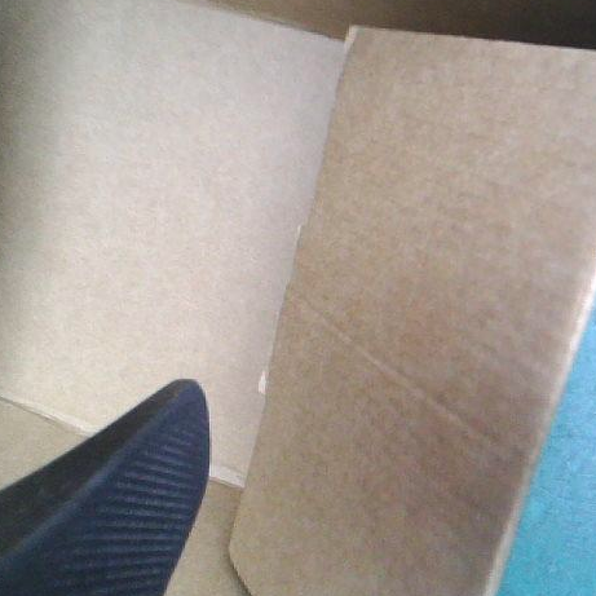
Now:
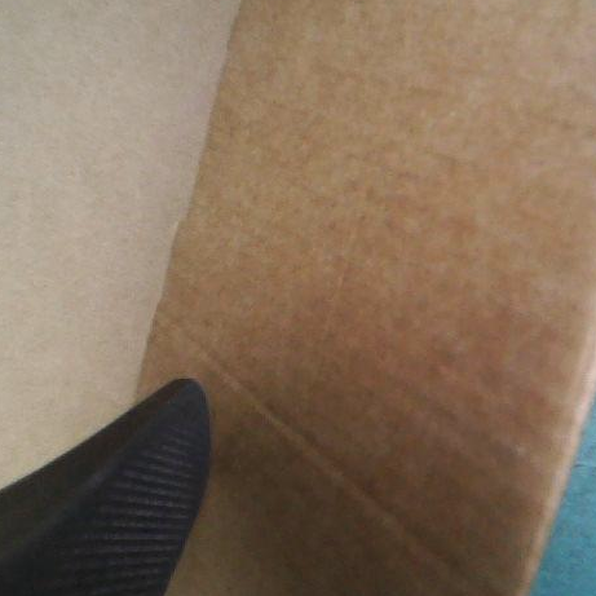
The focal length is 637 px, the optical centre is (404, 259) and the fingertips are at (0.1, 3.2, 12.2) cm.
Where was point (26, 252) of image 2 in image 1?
[162, 247]
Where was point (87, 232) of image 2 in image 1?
[209, 231]
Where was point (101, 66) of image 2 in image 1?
[216, 98]
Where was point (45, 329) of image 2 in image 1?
[179, 307]
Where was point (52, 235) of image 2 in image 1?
[182, 234]
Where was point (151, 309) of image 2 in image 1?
[272, 290]
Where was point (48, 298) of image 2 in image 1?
[180, 283]
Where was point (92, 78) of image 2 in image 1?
[209, 107]
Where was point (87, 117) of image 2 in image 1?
[207, 138]
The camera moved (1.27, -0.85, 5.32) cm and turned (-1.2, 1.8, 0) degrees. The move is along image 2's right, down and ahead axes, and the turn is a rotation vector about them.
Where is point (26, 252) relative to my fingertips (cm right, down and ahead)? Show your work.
In image 1: (162, 247)
Lens distortion: small
Corrected for the turn = (162, 247) rotated by (1.2, -1.8, 0) degrees = (139, 233)
Disparity in x = 139 - 26 = 113 px
Pixels from centre = 139 - 404 = -265 px
Depth = (focal length × move right - pixels from centre × move ahead) / disparity = (637 × 1.27 - (-265) × 5.32) / 113 = (808.99 - (-1409.8)) / 113 = 2218.79 / 113 = 19.6 cm
Right of the camera = (x - centre x) × depth / focal length = (26 - 404) × 19.6 / 637 = -11.6 cm
Down from the camera = (y - centre y) × depth / focal length = (252 - 259) × 19.6 / 637 = -0.2 cm
From the fingertips = (right, down, depth) - fingertips = (-11.6, -0.2, 19.6) - (0.1, 3.2, 12.2) = (-11.7, -3.4, 7.4) cm
Between the fingers? no
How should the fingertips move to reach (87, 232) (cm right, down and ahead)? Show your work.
In image 1: (209, 231)
Lens distortion: small
Corrected for the turn = (209, 231) rotated by (1.2, -1.8, 0) degrees = (187, 217)
Disparity in x = 187 - 87 = 100 px
Pixels from centre = 187 - 404 = -217 px
Depth = (focal length × move right - pixels from centre × move ahead) / disparity = (637 × 1.27 - (-217) × 5.32) / 100 = (808.99 - (-1154.44)) / 100 = 1963.43 / 100 = 19.6 cm
Right of the camera ≈ -9.6 cm
Down from the camera ≈ -0.8 cm
From the fingertips = (right, down, depth) - fingertips = (-9.6, -0.8, 19.6) - (0.1, 3.2, 12.2) = (-9.7, -4.0, 7.4) cm
Between the fingers? no
